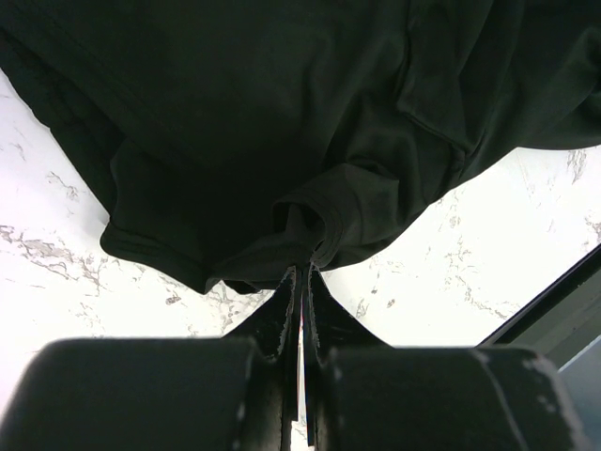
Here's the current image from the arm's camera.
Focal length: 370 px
point <461, 360>-point <191, 159> closer to camera: point <461, 360>
deeper object, point <548, 143> vs point <361, 75>: point <548, 143>
point <159, 343> distance from viewpoint: 3 centimetres
